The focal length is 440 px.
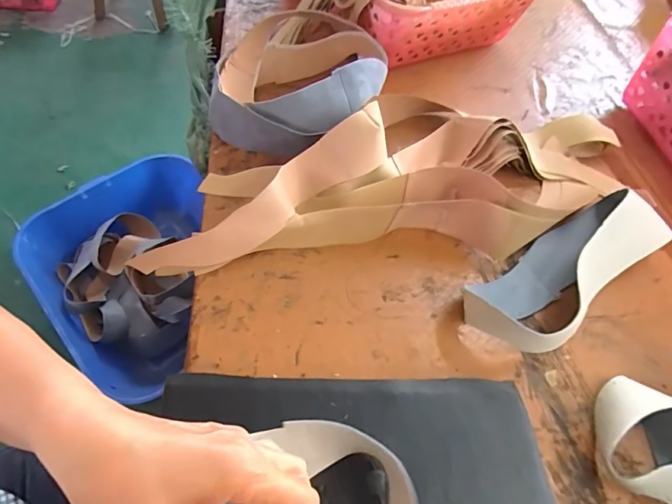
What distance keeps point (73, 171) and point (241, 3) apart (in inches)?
33.92

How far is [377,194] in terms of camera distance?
0.505m

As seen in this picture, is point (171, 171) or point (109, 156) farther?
point (109, 156)

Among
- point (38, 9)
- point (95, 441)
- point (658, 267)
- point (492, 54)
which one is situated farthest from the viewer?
point (38, 9)

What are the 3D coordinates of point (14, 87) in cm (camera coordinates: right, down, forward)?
(-105.8, -54.4, 132.5)

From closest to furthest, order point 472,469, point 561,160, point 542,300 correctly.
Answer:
point 472,469 < point 542,300 < point 561,160

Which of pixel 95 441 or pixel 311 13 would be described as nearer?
pixel 95 441

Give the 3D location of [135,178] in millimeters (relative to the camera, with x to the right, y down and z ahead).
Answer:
(-545, -198, 1136)

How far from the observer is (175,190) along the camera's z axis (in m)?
1.170

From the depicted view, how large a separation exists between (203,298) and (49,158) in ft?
3.834

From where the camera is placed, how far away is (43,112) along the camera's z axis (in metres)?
1.301

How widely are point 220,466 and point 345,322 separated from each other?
25.2 centimetres

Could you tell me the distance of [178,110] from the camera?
1408 mm

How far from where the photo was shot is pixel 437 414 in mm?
396

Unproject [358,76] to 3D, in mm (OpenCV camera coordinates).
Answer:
(23, -205, 522)

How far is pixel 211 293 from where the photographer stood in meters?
0.435

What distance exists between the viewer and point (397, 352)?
438 mm

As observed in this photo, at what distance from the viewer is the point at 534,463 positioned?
1.265ft

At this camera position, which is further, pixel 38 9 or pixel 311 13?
pixel 38 9

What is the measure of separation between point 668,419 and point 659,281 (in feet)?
0.574

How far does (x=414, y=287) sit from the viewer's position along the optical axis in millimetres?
484

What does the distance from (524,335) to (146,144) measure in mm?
1296

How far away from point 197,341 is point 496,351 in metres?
0.290
